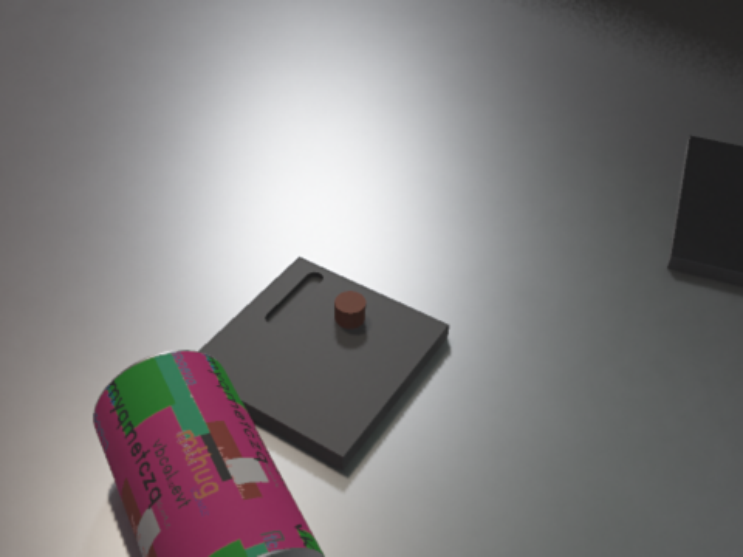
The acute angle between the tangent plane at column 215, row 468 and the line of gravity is 83 deg.
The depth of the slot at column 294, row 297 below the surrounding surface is 0.4 centimeters.
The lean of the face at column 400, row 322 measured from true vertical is 90 deg.
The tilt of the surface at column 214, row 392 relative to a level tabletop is 35 deg.
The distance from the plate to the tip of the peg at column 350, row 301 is 1.2 centimeters.
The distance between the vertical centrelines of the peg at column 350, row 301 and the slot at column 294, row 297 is 3.5 centimeters.
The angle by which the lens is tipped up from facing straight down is 47 deg.
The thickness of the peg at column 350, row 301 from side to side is 1.7 centimeters.
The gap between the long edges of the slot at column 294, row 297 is 1.0 centimeters.
